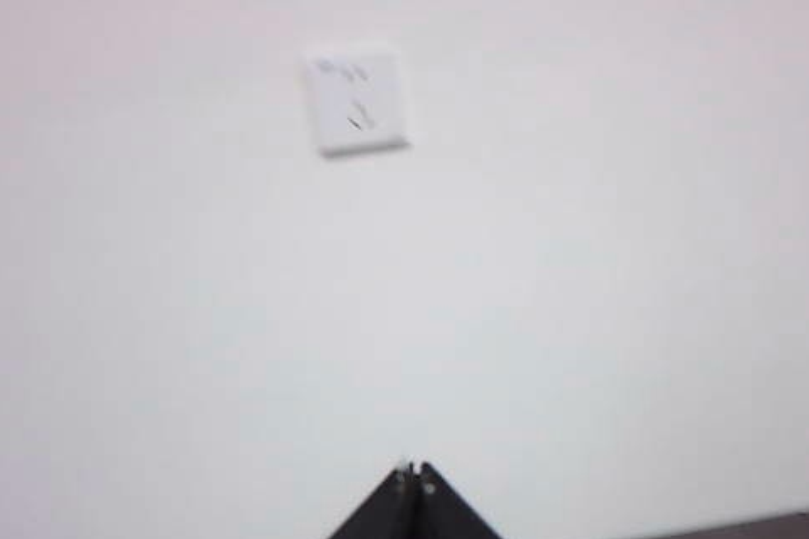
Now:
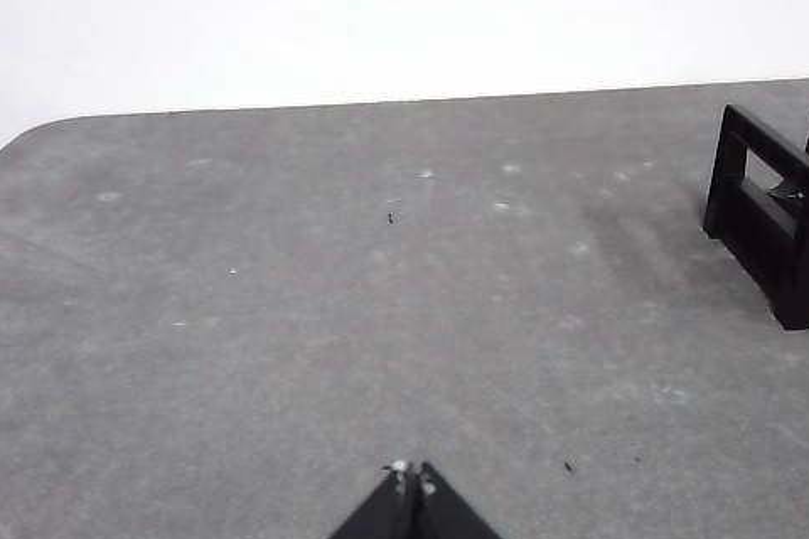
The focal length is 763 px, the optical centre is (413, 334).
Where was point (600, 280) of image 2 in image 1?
out of view
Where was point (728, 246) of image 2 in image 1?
out of view
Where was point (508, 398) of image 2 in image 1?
out of view
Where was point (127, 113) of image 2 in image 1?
out of view
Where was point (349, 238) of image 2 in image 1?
out of view
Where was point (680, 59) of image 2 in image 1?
[596, 511]
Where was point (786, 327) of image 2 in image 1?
out of view
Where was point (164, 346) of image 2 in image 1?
out of view
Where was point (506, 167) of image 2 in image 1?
out of view
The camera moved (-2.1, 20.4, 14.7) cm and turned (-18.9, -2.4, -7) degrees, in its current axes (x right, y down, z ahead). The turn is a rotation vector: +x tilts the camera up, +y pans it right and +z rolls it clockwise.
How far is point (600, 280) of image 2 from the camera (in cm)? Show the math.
Match in image 1: out of view, so can't triangulate
Depth ≈ 43.4 cm
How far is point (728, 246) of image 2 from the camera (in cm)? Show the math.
Match in image 1: out of view, so can't triangulate
Depth ≈ 45.9 cm
